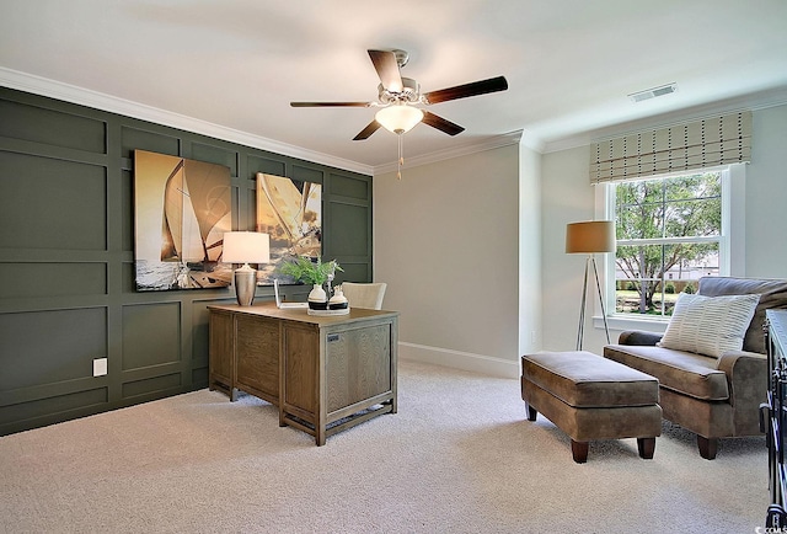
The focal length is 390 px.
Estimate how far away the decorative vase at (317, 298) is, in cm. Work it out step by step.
Endpoints: (317, 284), (317, 310)
Real span ~ 18.9 cm
Apparent span = 310 - 284 = 26 px
Depth = focal length * real span / apparent span = 390 * 18.9 / 26 = 283.5 cm
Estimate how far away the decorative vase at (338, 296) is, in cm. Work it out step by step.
Endpoints: (338, 285), (338, 310)
Real span ~ 17.7 cm
Apparent span = 310 - 285 = 25 px
Depth = focal length * real span / apparent span = 390 * 17.7 / 25 = 276.1 cm
